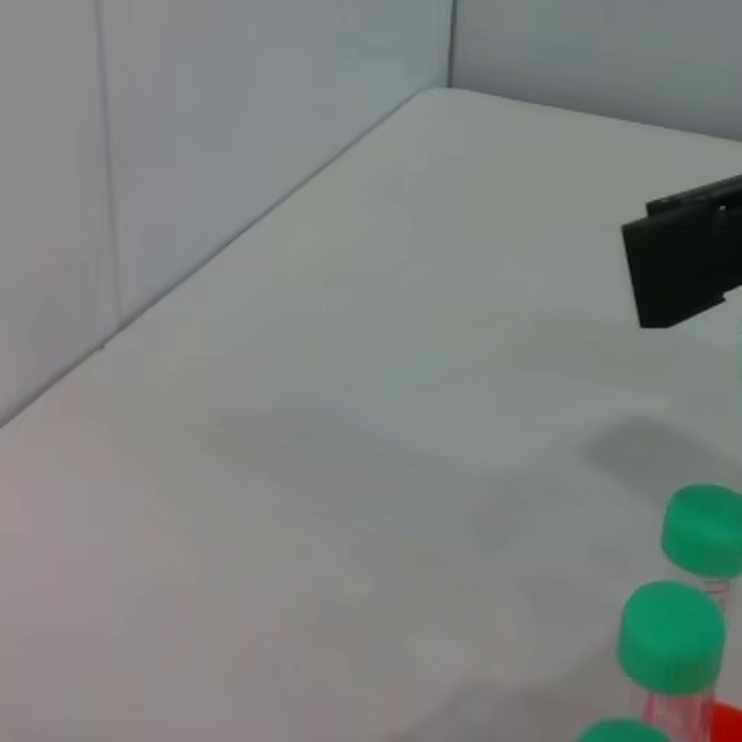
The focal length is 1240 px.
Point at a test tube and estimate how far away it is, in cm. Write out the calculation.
Location: (671, 624)
Edges: (618, 653), (718, 669)
Apparent size = √((718 - 618)² + (669 - 653)²) = 101 px
Actual size ≈ 1.9 cm
Depth = focal length · actual size / apparent size = 1240 · 1.9 / 101 = 23.3 cm
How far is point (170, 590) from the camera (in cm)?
39.9
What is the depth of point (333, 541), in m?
0.426
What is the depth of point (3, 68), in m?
0.413
